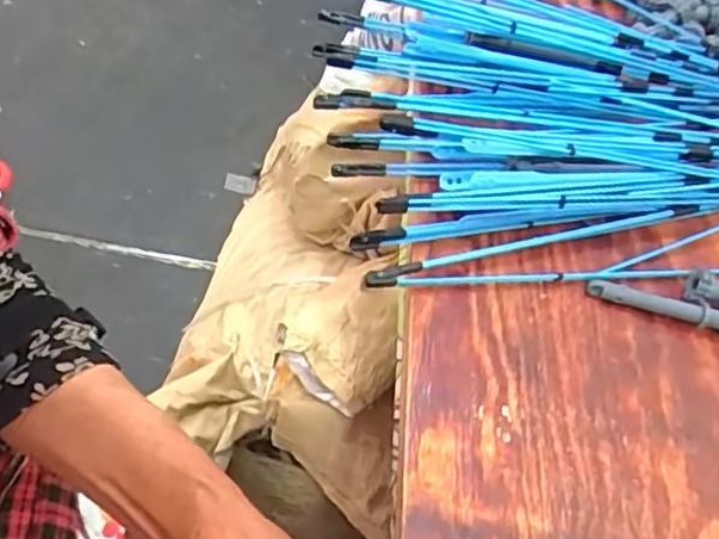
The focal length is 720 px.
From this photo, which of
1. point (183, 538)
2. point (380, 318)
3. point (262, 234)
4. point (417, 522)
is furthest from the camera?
point (262, 234)

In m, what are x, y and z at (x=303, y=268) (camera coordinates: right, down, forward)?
(-0.073, -0.002, 0.918)

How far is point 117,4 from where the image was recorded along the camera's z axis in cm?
165.4

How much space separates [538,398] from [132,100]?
1321 mm

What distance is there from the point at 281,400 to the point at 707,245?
0.451 metres

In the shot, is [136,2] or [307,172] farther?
[136,2]

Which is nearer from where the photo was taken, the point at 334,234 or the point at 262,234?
the point at 334,234

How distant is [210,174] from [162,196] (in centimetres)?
11.0

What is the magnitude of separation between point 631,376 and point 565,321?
0.046m

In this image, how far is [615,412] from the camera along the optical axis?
413 mm

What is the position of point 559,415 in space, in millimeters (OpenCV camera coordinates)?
(106, 78, 404)

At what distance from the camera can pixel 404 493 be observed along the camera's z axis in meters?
0.361

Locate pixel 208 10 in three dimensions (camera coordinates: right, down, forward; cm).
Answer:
(-37.6, -64.3, 171.3)

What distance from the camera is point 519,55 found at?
1.707 ft

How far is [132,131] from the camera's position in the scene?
57.02 inches

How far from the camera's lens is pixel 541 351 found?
42.3cm

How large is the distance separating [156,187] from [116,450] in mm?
1113

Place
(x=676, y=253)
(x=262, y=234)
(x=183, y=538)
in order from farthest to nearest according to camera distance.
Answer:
(x=262, y=234), (x=676, y=253), (x=183, y=538)

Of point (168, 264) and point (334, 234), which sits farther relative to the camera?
point (168, 264)

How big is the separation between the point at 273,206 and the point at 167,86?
0.596 m

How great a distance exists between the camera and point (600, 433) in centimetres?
40.3

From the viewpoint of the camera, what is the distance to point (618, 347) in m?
0.437

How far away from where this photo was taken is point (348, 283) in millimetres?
729
